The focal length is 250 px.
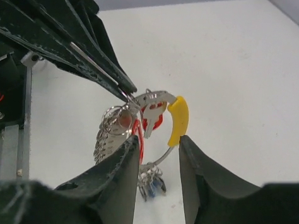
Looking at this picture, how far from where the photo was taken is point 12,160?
1.267 ft

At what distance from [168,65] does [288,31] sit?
0.369 m

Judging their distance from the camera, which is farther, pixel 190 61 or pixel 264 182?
pixel 190 61

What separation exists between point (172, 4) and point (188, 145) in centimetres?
75.3

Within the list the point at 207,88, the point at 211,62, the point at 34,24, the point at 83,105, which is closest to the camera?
the point at 34,24

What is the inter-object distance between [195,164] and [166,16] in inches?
25.25

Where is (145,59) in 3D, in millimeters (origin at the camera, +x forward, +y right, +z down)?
(546, -7, -116)

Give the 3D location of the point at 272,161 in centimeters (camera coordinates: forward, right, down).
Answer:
(38.8, 20.1, 8.1)

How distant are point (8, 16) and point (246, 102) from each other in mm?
428

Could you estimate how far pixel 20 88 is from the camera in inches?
18.37

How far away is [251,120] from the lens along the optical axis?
443mm

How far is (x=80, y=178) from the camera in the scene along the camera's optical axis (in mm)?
84

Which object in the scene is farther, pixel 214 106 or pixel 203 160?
pixel 214 106

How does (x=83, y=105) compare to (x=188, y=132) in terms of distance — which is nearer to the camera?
(x=188, y=132)

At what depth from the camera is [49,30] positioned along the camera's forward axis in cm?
15.2

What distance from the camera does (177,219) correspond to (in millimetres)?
329

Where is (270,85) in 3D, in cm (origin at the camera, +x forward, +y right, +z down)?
(50.5, 25.7, -5.6)

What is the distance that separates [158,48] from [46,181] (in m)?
0.371

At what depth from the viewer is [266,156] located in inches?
15.51

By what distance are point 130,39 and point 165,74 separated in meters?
0.145

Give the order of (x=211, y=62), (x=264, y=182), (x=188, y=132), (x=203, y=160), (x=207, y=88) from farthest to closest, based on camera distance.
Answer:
(x=211, y=62) → (x=207, y=88) → (x=188, y=132) → (x=264, y=182) → (x=203, y=160)

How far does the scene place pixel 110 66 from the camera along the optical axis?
0.536ft

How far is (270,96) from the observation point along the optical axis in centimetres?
48.4
